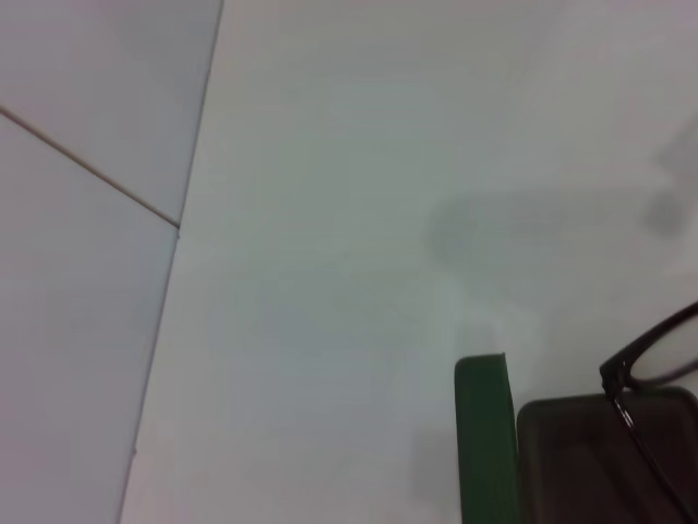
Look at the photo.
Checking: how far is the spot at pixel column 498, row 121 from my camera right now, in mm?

333 mm

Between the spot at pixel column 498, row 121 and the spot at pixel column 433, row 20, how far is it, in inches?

3.5 in

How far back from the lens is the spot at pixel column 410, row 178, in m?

0.346 m

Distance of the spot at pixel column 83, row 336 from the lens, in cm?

34.2 cm

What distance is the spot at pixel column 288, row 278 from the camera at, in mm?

359 mm

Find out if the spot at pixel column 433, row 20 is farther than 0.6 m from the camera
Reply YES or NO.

NO

